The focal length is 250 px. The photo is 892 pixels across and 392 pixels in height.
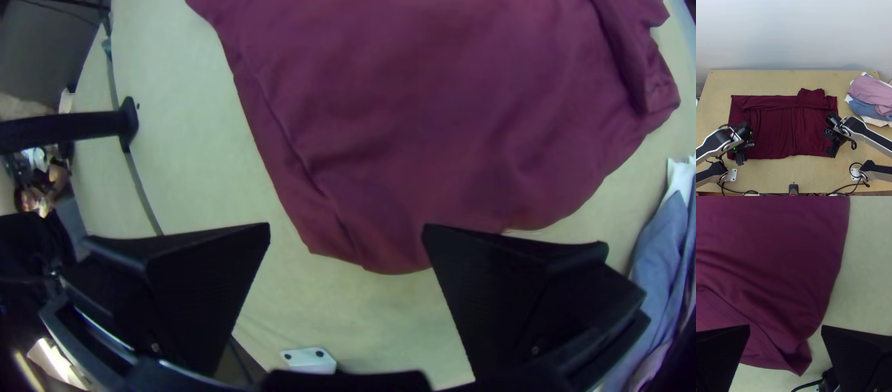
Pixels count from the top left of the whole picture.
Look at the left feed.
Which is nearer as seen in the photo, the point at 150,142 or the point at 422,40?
the point at 422,40

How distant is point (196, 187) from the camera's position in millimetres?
180

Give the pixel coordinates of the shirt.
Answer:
(407, 145)

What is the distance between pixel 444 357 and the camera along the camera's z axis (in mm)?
160

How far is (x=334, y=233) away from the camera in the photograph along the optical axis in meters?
0.16

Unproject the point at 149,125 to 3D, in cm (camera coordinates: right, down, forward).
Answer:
(-19.8, -4.0, 18.6)

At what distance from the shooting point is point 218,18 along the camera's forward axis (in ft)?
0.50

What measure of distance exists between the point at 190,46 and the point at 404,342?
1.000 feet

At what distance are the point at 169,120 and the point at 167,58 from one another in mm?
61

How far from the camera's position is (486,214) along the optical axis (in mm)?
134

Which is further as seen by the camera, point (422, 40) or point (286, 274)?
point (286, 274)

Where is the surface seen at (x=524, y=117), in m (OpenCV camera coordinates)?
(0.105, -0.029, 0.120)

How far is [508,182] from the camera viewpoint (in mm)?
128

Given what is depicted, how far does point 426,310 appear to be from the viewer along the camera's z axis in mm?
156

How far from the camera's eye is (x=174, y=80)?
17.2 centimetres

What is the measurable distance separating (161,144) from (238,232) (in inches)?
7.08

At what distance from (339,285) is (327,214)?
0.188 ft

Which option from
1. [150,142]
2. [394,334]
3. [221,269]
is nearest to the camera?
[221,269]
